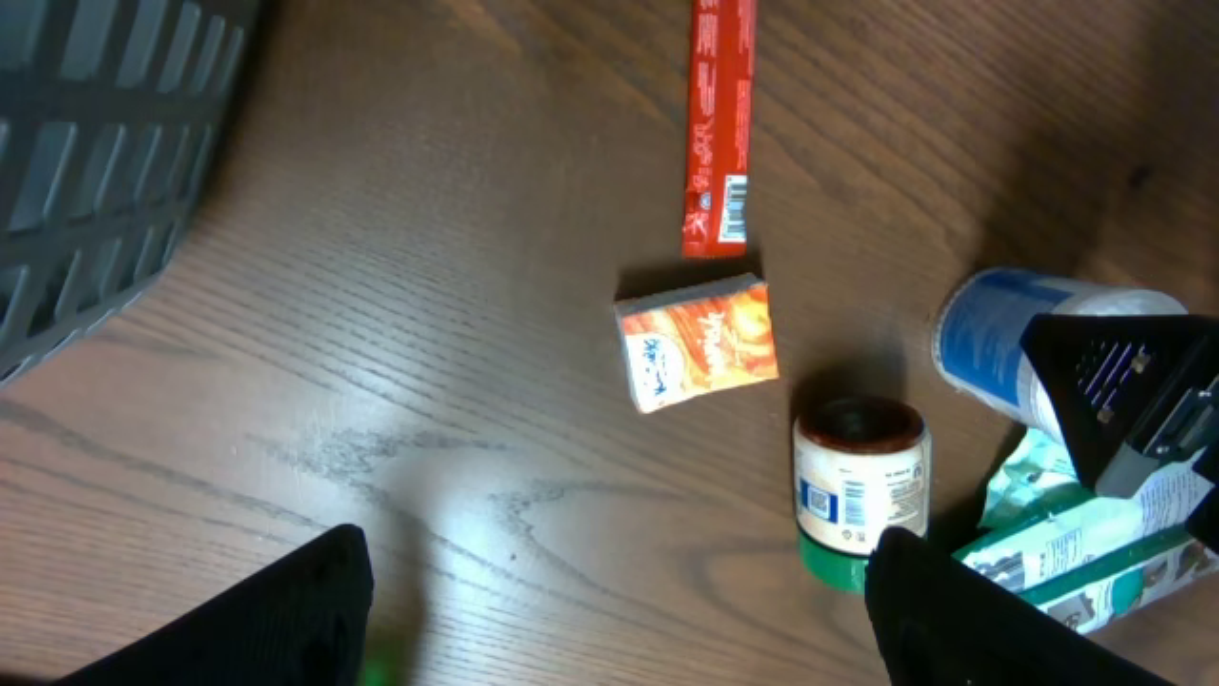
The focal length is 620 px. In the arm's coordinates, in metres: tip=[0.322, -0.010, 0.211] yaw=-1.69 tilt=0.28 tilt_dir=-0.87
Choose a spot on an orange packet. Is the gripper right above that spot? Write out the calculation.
Orange packet: at (696, 330)
Spot straight below the gripper: (525, 300)
Error right in the image ≈ 0.078 m
Error up in the image ≈ -0.011 m
Image right, in the arm's axes = (cos(yaw), sin(yaw)) = (cos(-1.69), sin(-1.69)) = (-0.119, -0.993)
Image up, in the arm's axes = (-sin(yaw), cos(yaw)) = (0.993, -0.119)
Move = error right × image right + error up × image up = 0.078 × (-0.119, -0.993) + (-0.011) × (0.993, -0.119) = (-0.020, -0.076) m
Target = tip + move = (0.322, -0.010) + (-0.020, -0.076) = (0.302, -0.086) m
Distance to move = √((-0.020)² + (-0.076)²) = 0.079 m
Lined up (within 0.02 m)? 0.079 ≥ 0.02, so no
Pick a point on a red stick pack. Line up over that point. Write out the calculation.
Red stick pack: at (720, 31)
Spot straight below the gripper: (525, 300)
Error right in the image ≈ 0.090 m
Error up in the image ≈ 0.125 m
Image right, in the arm's axes = (cos(yaw), sin(yaw)) = (cos(-1.69), sin(-1.69)) = (-0.119, -0.993)
Image up, in the arm's axes = (-sin(yaw), cos(yaw)) = (0.993, -0.119)
Move = error right × image right + error up × image up = 0.090 × (-0.119, -0.993) + 0.125 × (0.993, -0.119) = (0.113, -0.104) m
Target = tip + move = (0.322, -0.010) + (0.113, -0.104) = (0.435, -0.114) m
Distance to move = √(0.113² + (-0.104)²) = 0.154 m
Lined up to begin with (within 0.02 m)? 0.154 ≥ 0.02, so no
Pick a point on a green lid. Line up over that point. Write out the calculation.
Green lid: at (835, 568)
Spot straight below the gripper: (525, 300)
Error right in the image ≈ 0.153 m
Error up in the image ≈ -0.136 m
Image right, in the arm's axes = (cos(yaw), sin(yaw)) = (cos(-1.69), sin(-1.69)) = (-0.119, -0.993)
Image up, in the arm's axes = (-sin(yaw), cos(yaw)) = (0.993, -0.119)
Move = error right × image right + error up × image up = 0.153 × (-0.119, -0.993) + (-0.136) × (0.993, -0.119) = (-0.153, -0.136) m
Target = tip + move = (0.322, -0.010) + (-0.153, -0.136) = (0.169, -0.146) m
Distance to move = √((-0.153)² + (-0.136)²) = 0.205 m
Lined up to begin with (within 0.02 m)? 0.205 ≥ 0.02, so no
